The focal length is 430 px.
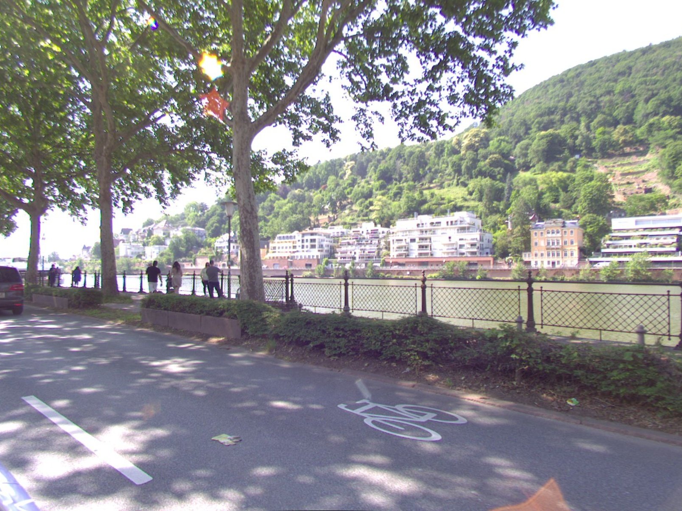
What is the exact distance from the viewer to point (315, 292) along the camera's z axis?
42.7ft

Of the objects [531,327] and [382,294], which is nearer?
[531,327]

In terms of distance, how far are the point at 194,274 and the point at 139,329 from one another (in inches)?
472

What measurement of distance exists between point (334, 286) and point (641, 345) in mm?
7376

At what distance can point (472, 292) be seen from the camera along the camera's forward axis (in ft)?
32.1

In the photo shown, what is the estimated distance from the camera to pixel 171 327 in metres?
10.4

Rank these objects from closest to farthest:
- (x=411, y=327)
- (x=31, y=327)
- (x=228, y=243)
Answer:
(x=411, y=327) → (x=31, y=327) → (x=228, y=243)

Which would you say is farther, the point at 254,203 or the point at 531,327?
the point at 254,203

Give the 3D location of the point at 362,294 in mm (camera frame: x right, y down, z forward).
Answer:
(597, 1066, 11831)

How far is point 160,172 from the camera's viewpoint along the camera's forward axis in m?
27.3

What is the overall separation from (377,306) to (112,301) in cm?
1239

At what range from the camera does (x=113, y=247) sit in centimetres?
1855

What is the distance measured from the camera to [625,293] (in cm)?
799

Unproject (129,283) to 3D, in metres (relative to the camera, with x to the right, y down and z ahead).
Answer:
(-12.73, 1.64, 25.18)

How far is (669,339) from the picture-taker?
7.76m

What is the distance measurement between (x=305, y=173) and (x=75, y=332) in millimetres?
14376

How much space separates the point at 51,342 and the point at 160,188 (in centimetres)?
2027

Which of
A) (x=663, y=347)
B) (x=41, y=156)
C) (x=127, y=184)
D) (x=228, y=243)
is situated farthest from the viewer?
(x=127, y=184)

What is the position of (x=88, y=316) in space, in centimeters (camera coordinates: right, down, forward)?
(-808, 190, 1332)

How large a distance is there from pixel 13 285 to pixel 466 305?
13405mm

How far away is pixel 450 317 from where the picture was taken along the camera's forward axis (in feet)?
33.4

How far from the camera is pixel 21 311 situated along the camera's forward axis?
13.3 meters

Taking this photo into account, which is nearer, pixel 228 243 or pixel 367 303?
pixel 367 303
